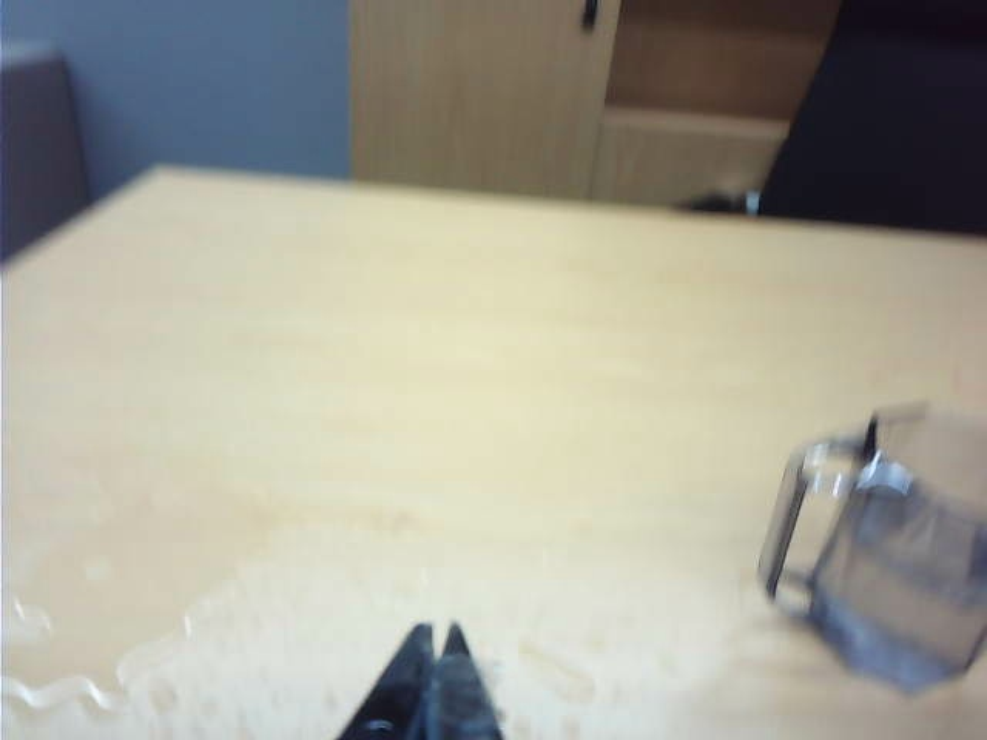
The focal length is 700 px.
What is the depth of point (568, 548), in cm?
36.0
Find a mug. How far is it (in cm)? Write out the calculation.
Pixel: (887, 557)
Edges: (872, 415), (872, 676)
Apparent size = 676 - 415 = 261 px
Real size ~ 11.2 cm
Distance from the camera = focal length * real size / apparent size = 700 * 11.2 / 261 = 30.0 cm
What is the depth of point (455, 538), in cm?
35.7
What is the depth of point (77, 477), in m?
0.370
